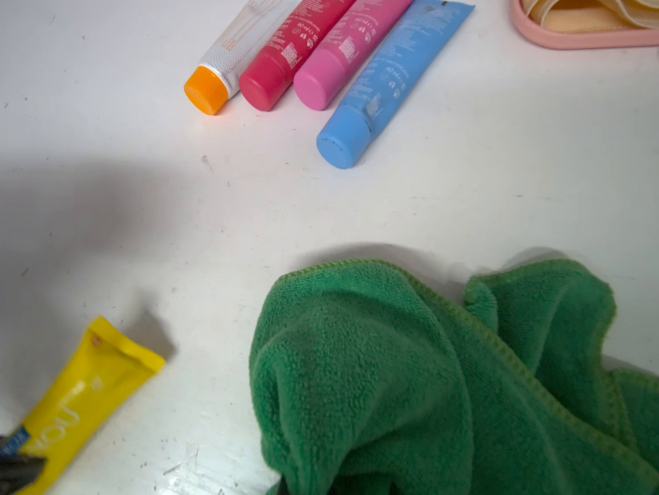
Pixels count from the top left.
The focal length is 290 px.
(1) Can you tell how far the spot at pixel (x=218, y=393) is from the camera?
Solution: I'd estimate 6.2 inches.
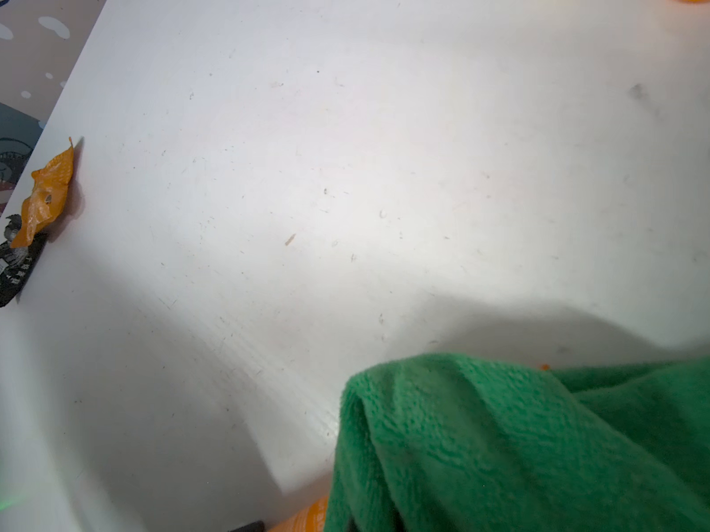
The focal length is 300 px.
(2) Can you tell how far the spot at pixel (x=578, y=165) is from the camera?
Solution: I'd estimate 4.0 inches.
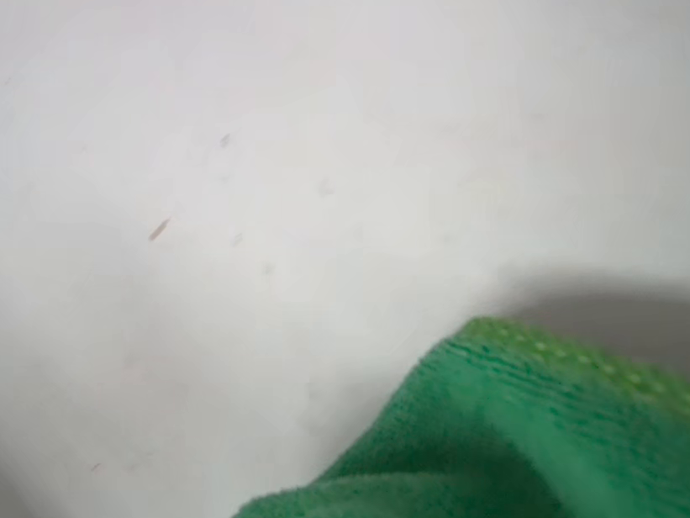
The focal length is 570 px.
(3) Can you tell how far the spot at pixel (x=334, y=214) is from the camera?
Solution: I'd estimate 5.1 inches.
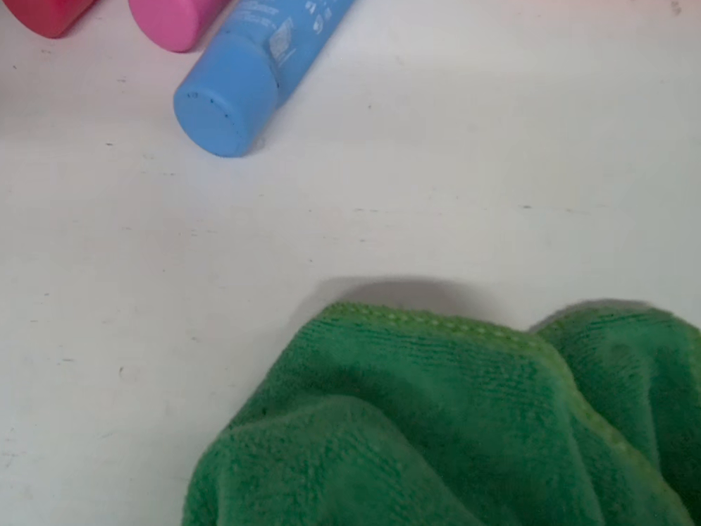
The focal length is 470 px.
(4) Can you tell how far the spot at pixel (x=315, y=274) is from the camera?
Solution: I'd estimate 5.7 inches.
